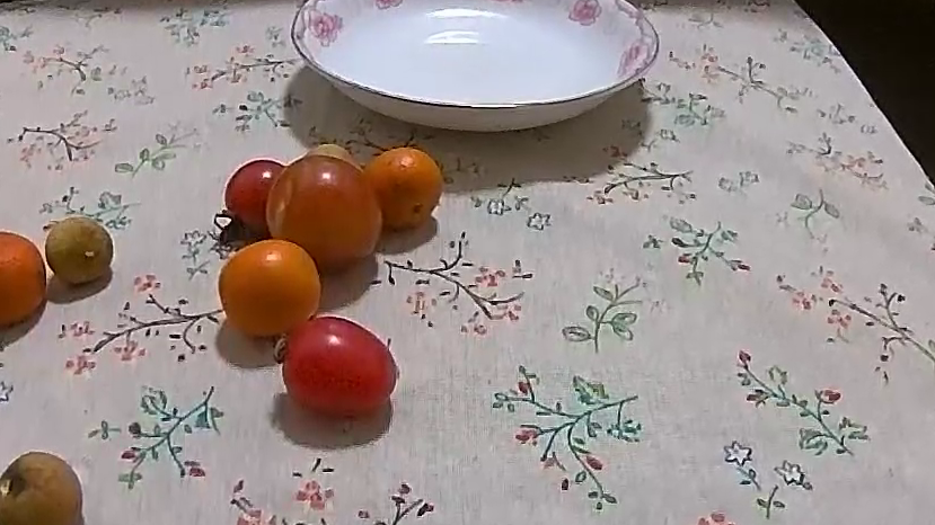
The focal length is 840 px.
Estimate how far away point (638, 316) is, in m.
0.292
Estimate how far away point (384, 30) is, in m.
0.423
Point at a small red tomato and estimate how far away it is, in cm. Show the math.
Location: (340, 371)
Opposite edges: (283, 356), (396, 379)
Span in the image = √((396 − 283)² + (379 − 356)²) = 115 px
Real span ≈ 3.4 cm
Depth = focal length × real span / span in the image = 840 × 3.4 / 115 = 24.8 cm
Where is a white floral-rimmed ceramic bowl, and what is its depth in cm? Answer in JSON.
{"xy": [447, 45], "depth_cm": 42.4}
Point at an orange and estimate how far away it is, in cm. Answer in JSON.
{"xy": [1, 279], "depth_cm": 25.9}
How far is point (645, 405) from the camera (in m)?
0.264
